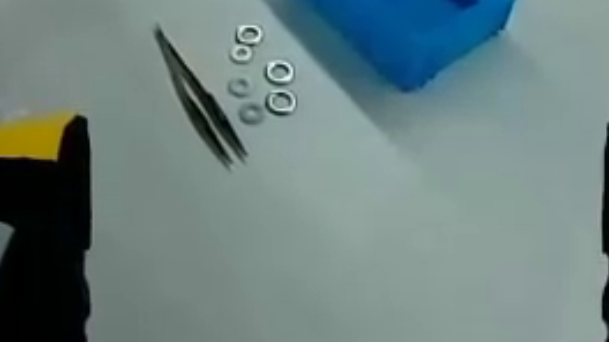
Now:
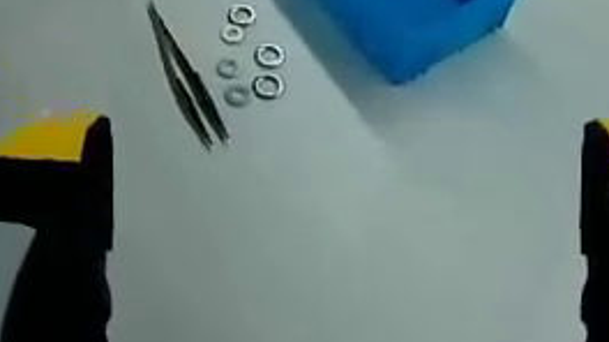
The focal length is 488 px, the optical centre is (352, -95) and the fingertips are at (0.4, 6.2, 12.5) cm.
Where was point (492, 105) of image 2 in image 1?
[500, 107]
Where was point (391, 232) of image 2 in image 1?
[412, 235]
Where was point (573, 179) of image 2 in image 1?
[593, 178]
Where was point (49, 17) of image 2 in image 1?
[54, 47]
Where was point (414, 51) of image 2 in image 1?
[421, 59]
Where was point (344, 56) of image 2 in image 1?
[354, 68]
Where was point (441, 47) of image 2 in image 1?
[447, 52]
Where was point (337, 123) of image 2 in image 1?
[351, 133]
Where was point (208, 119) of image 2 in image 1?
[225, 138]
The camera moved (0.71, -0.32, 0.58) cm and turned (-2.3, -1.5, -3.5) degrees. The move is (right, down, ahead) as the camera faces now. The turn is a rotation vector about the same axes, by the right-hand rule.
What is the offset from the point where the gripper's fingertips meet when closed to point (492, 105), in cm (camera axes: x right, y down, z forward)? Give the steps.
Match in image 1: (500, 107)
Lens distortion: too large to triangulate
Depth ≈ 28.2 cm
Right of the camera ≈ 8.9 cm
Down from the camera ≈ 12.7 cm
Offset = (right, down, depth) − fingertips = (8.9, 12.7, 28.2) − (0.4, 6.2, 12.5) = (8.5, 6.5, 15.7) cm
Would closing now pinch that exact spot? no
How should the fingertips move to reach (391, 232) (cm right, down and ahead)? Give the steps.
Match in image 1: (412, 235)
Lens distortion: too large to triangulate
Depth ≈ 20.7 cm
Right of the camera ≈ 2.0 cm
Down from the camera ≈ 16.6 cm
Offset = (right, down, depth) − fingertips = (2.0, 16.6, 20.7) − (0.4, 6.2, 12.5) = (1.6, 10.4, 8.2) cm
Would closing now pinch that exact spot? no
